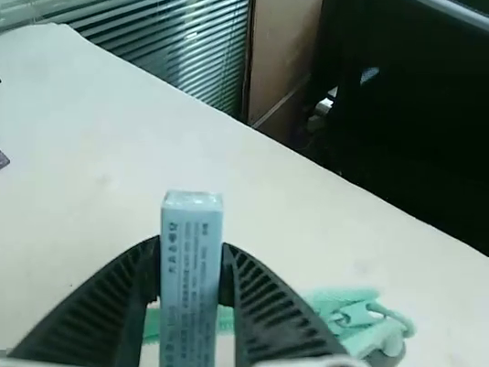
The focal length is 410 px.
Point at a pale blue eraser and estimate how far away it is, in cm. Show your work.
Pixel: (189, 318)
Opposite edges: (160, 296), (217, 297)
Apparent span = sqrt((217 - 160)**2 + (297 - 296)**2) = 57 px
Physical span ~ 1.7 cm
Depth = focal length * physical span / apparent span = 410 * 1.7 / 57 = 12.2 cm
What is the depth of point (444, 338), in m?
0.379
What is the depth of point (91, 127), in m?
0.547
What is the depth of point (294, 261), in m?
0.427
